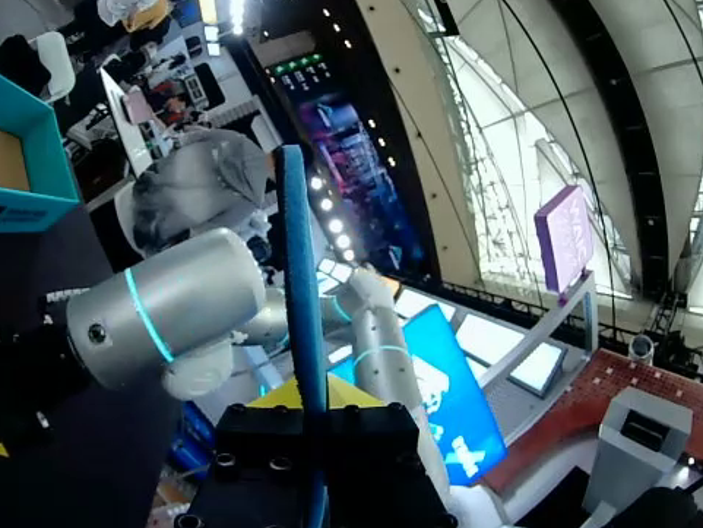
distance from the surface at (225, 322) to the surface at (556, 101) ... 4.92 metres
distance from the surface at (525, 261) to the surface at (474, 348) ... 2.43 metres
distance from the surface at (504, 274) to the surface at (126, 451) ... 5.90 metres
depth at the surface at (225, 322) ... 0.25 metres
